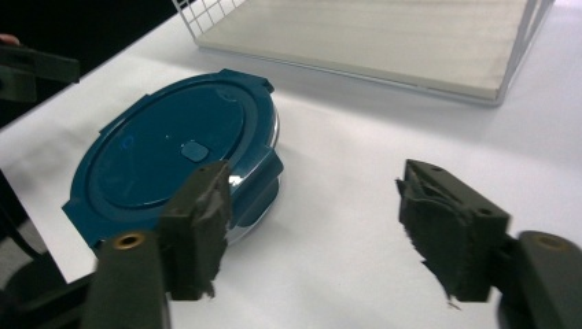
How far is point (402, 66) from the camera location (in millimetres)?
268

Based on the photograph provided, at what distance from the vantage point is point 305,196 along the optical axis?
22.6 centimetres

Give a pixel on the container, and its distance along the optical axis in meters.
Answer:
(170, 150), 0.192 meters

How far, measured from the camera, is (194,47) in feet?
1.46

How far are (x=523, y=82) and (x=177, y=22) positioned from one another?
0.52 meters

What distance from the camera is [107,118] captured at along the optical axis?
37.8cm

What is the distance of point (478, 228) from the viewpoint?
0.07 m

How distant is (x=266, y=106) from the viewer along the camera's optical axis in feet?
0.64

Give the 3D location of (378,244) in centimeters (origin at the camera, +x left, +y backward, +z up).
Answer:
(-5.5, -18.8, -5.1)

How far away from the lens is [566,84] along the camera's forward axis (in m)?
0.23

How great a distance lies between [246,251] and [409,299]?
0.357ft

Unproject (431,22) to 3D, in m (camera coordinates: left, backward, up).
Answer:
(-0.142, -0.298, 0.143)

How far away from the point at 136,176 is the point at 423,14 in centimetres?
31.5

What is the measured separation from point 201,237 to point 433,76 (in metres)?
0.24

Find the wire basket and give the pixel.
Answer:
[383, 41]

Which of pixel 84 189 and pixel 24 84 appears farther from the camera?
pixel 24 84

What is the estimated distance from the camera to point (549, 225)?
0.17m

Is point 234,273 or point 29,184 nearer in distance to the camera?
point 234,273

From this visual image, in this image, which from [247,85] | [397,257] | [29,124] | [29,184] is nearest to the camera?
[397,257]
